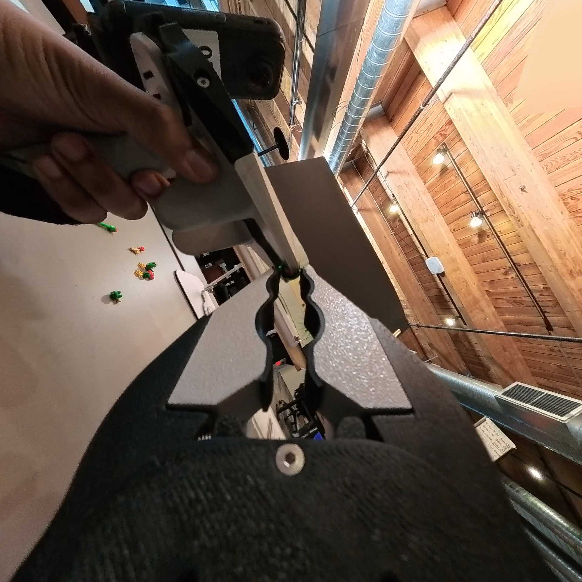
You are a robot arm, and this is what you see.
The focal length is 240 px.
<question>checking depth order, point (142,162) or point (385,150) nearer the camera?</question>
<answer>I'd say point (142,162).</answer>
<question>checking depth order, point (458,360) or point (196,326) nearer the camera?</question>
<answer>I'd say point (196,326).</answer>
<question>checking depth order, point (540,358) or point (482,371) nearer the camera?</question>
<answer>I'd say point (540,358).</answer>
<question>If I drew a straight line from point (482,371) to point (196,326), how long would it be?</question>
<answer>Approximately 18 feet.</answer>
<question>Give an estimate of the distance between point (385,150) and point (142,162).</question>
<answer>About 13 feet.</answer>
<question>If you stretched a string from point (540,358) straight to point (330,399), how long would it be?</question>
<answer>Approximately 14 feet.</answer>
